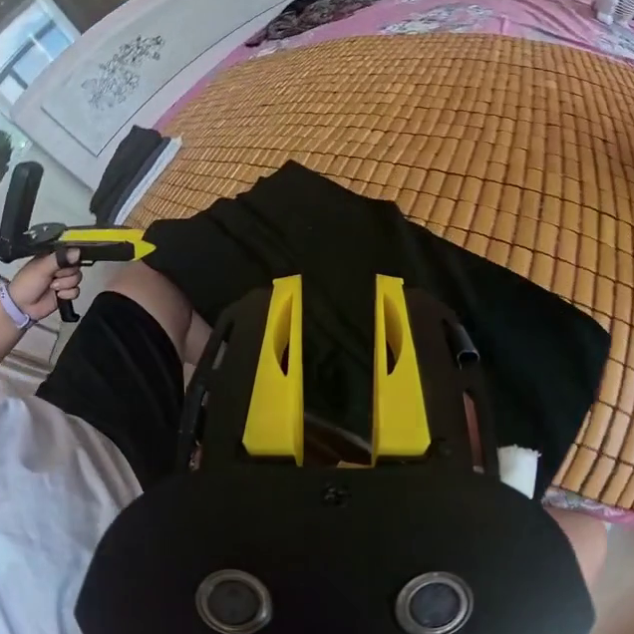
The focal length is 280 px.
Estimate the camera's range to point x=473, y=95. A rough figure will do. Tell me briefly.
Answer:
Around 28 centimeters.
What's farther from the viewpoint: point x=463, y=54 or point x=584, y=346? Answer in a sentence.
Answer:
I think point x=463, y=54.
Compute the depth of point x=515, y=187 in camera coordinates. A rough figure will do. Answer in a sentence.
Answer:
It's 21 centimeters away.
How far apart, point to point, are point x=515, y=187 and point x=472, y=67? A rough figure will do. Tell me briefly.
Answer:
approx 30 centimeters
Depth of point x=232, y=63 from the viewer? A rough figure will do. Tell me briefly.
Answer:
Approximately 73 centimeters.
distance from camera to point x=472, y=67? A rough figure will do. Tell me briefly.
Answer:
Somewhere near 30 centimeters.
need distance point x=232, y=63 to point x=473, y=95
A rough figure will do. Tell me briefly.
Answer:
Roughly 93 centimeters.
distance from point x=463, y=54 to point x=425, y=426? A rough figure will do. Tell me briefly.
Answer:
Roughly 60 centimeters.
